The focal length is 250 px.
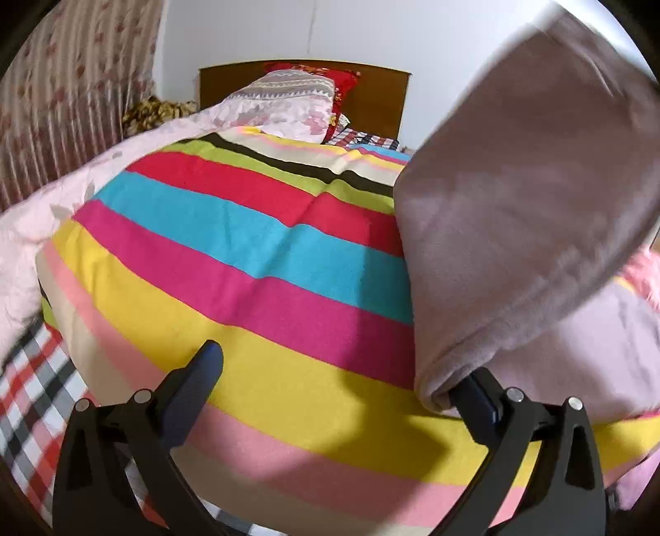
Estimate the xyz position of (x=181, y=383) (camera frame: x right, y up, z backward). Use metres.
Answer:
(-0.053, -0.040, -0.075)

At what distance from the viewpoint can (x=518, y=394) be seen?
0.06 meters

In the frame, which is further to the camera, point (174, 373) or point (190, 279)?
point (190, 279)

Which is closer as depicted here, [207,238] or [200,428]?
[200,428]

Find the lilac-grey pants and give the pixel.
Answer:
[516, 206]

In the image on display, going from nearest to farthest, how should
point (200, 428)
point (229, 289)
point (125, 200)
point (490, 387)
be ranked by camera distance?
point (490, 387) → point (200, 428) → point (229, 289) → point (125, 200)

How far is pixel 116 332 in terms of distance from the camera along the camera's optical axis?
0.413ft

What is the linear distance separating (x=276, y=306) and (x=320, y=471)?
3.79 inches

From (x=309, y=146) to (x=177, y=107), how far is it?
1657 millimetres

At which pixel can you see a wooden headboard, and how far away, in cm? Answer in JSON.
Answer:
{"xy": [380, 99], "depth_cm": 125.4}

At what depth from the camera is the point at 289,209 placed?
0.23 metres

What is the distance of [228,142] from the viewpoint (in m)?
0.36

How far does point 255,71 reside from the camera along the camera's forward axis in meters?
1.25

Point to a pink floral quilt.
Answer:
(50, 231)

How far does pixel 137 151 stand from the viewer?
0.69 meters

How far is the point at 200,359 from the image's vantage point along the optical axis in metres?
0.09

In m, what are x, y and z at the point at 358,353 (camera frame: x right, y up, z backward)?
(0.016, -0.044, -0.132)

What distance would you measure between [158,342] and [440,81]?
1.70 m

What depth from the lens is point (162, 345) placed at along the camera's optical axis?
125 mm

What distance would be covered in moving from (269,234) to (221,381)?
12.2cm

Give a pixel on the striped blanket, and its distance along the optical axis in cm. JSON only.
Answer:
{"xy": [248, 248], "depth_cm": 18.6}
